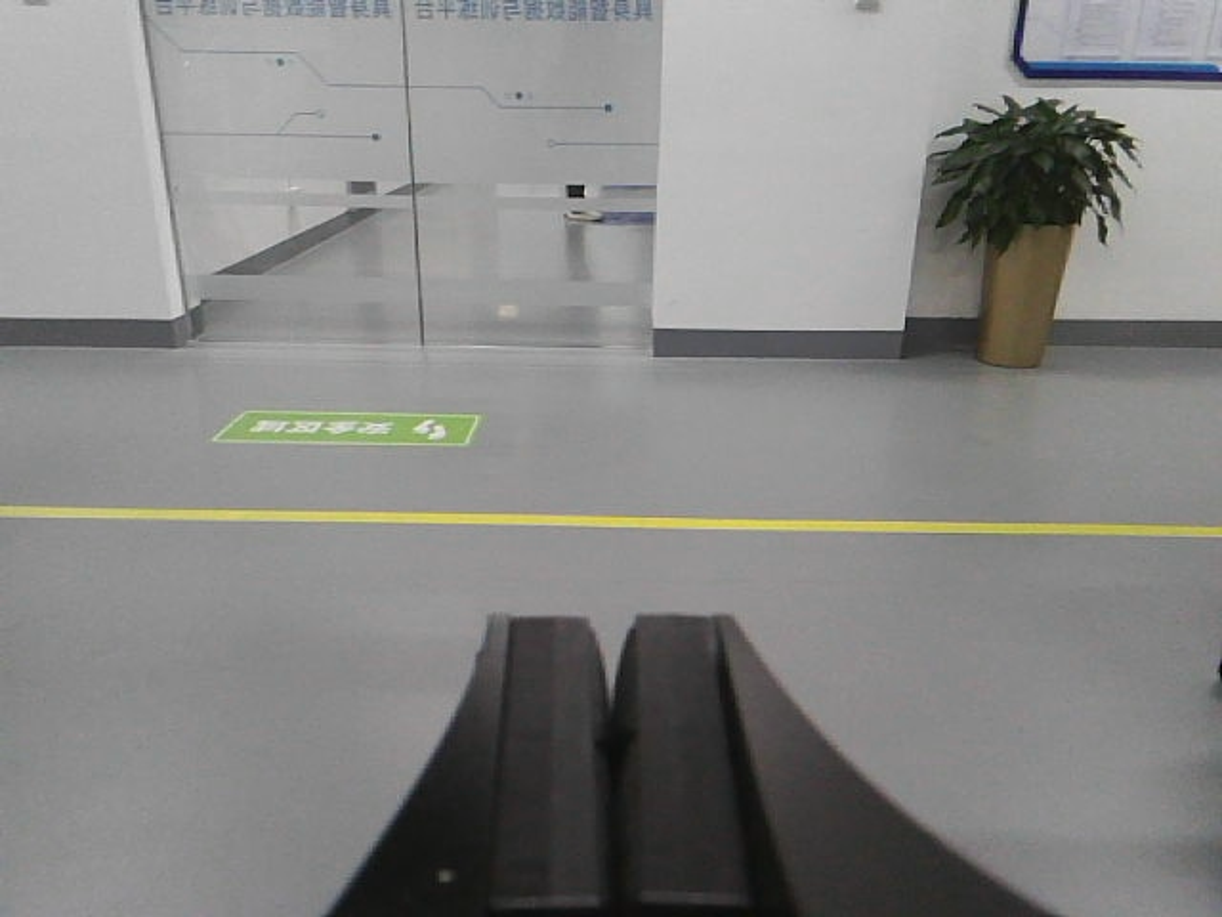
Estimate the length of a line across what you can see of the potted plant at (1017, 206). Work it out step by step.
Actual size ≈ 76.1 cm
Endpoints: (982, 307), (1055, 100)
Apparent size = sqrt((1055 - 982)^2 + (307 - 100)^2) = 219 px
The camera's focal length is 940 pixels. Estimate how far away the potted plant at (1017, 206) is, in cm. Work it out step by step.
Distance from the camera = focal length * actual size / apparent size = 940 * 76.1 / 219 = 326.6 cm
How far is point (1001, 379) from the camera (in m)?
3.410
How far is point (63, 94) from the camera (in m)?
3.401
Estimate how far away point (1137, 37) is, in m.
3.472
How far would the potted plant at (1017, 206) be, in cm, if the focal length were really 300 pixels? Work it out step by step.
Distance from the camera = focal length * actual size / apparent size = 300 * 76.1 / 219 = 104.2 cm
